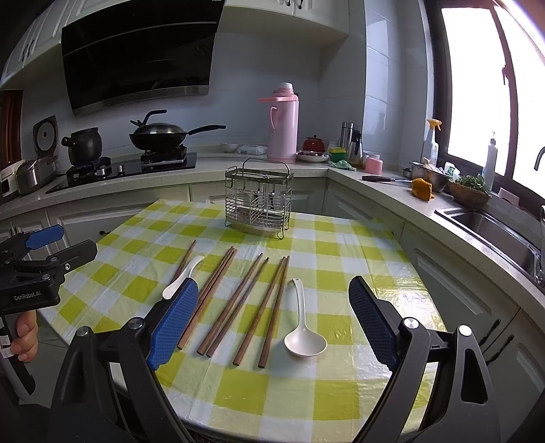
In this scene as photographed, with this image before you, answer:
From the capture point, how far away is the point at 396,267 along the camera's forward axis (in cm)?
42.5

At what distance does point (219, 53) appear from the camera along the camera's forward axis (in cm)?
96.0

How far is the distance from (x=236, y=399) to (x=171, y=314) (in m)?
0.190

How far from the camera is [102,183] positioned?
607mm

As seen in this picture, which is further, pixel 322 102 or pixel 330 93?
pixel 322 102

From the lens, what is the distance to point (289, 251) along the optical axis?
0.466 meters

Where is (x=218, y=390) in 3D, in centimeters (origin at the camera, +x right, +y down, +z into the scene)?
(-6.6, 19.7, 18.5)

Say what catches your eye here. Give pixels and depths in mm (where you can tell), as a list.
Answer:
- green-checked tablecloth (341, 259): 448 mm
- wok (160, 135): 764 mm
- wire utensil rack (259, 198)
- short white soup spoon (182, 276)
- sink (494, 232)
- long-handled white ladle spoon (303, 327): 276 mm

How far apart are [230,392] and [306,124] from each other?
151.7 centimetres

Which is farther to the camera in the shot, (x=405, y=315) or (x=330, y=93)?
(x=330, y=93)

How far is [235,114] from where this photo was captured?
1193 mm

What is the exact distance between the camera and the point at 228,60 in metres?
1.002

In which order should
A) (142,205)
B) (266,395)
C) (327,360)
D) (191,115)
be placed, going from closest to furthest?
1. (266,395)
2. (327,360)
3. (142,205)
4. (191,115)

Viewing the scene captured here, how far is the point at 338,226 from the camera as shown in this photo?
594 mm

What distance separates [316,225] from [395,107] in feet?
3.197

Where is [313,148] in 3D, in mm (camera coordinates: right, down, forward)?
(246, -476, 1229)

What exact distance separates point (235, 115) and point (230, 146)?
255mm

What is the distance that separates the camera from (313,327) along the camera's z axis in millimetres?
284
